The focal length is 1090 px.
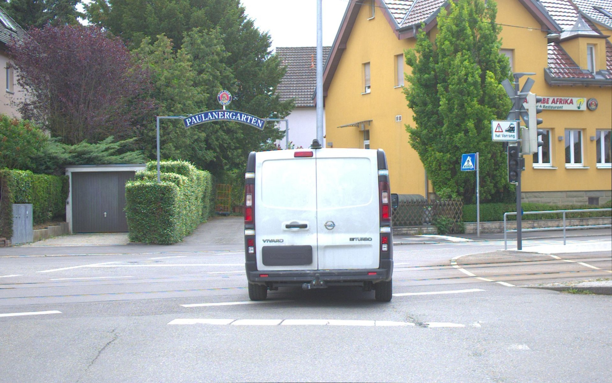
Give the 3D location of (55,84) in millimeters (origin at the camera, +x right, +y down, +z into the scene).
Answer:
(-9574, -3960, 42109)

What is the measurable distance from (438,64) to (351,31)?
25.8 ft

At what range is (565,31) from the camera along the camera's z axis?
4355 centimetres

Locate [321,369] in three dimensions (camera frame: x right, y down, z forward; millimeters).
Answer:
(142, 1460, 8833)

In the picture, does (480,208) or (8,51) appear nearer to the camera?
(480,208)

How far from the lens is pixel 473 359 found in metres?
9.41

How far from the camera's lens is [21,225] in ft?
107

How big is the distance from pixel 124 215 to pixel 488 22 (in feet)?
49.9

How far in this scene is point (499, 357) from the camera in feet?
31.7

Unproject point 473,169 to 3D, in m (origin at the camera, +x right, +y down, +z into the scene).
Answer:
(5.98, -0.62, 38.44)

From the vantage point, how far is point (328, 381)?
8.44m

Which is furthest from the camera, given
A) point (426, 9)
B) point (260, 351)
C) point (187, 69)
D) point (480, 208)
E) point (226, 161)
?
point (226, 161)

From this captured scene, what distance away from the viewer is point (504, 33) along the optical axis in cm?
4065

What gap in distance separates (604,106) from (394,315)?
112 feet

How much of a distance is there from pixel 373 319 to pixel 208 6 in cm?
4232

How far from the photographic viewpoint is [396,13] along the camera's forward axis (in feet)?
145

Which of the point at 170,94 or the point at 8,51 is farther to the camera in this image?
the point at 170,94

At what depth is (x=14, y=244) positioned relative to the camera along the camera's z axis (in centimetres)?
3226

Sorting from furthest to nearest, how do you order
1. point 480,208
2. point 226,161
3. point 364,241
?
point 226,161
point 480,208
point 364,241

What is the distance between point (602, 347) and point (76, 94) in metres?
34.4

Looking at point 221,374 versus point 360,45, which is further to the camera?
point 360,45

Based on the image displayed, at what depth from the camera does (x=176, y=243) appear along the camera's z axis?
112ft

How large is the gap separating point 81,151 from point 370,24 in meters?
14.5
